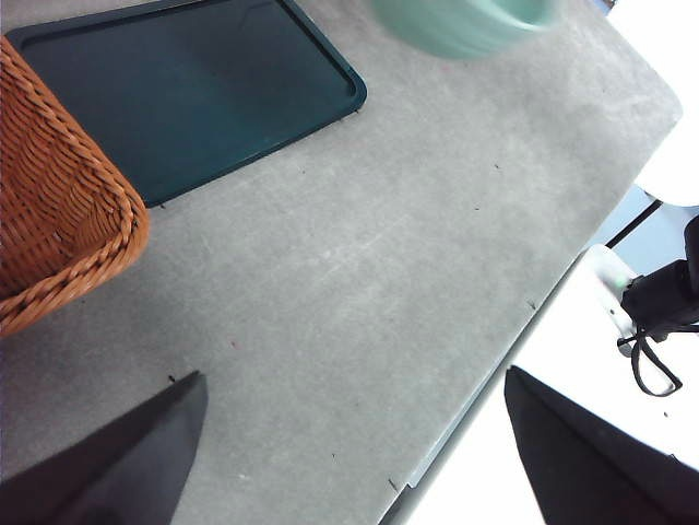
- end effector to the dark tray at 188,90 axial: 32.0 centimetres.
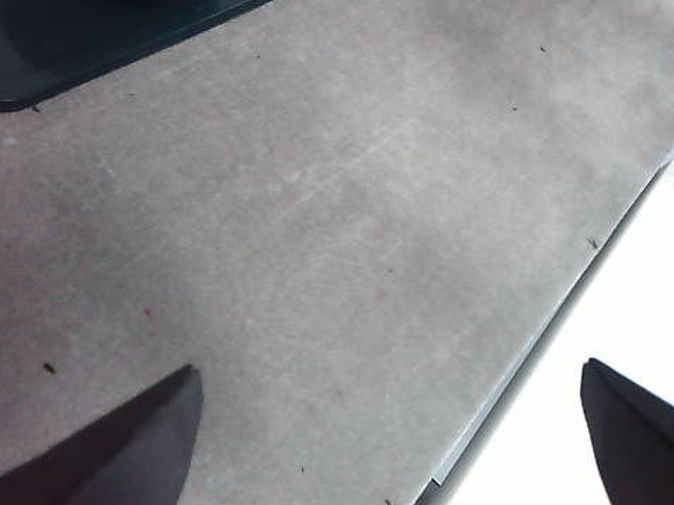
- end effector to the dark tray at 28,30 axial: 21.8 centimetres.
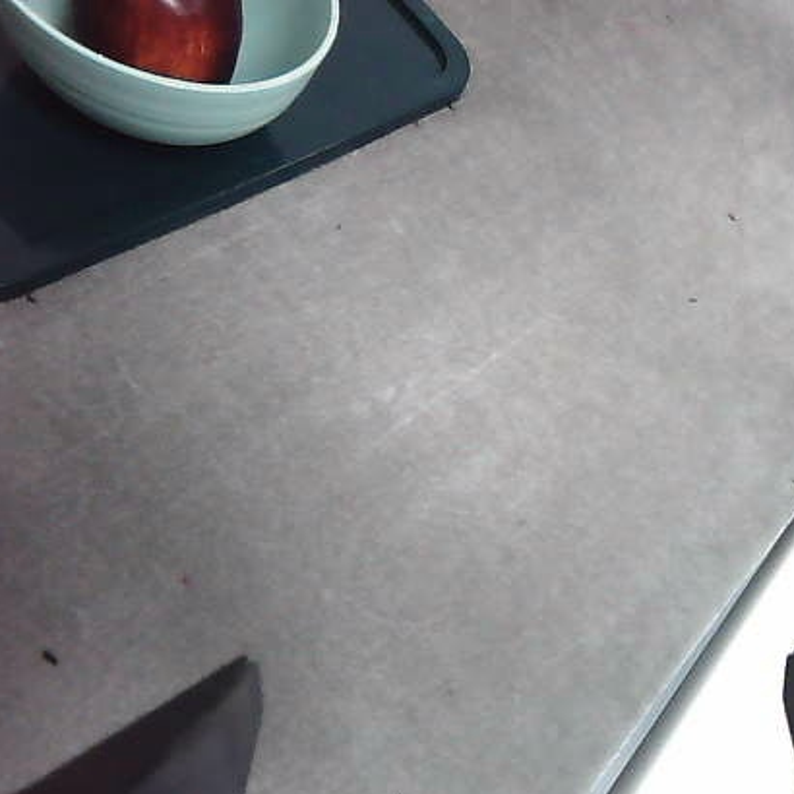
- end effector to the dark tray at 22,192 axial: 21.6 centimetres.
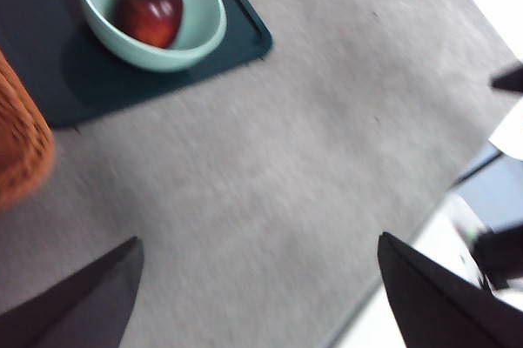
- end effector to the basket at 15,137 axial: 11.7 centimetres.
